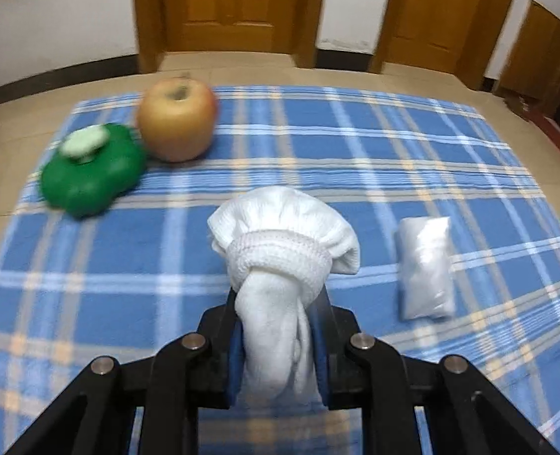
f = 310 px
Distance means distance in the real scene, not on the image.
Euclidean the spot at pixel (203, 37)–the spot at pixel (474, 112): 171.7 centimetres
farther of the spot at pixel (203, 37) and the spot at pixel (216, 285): the spot at pixel (203, 37)
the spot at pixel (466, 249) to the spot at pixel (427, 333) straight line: 8.4 centimetres
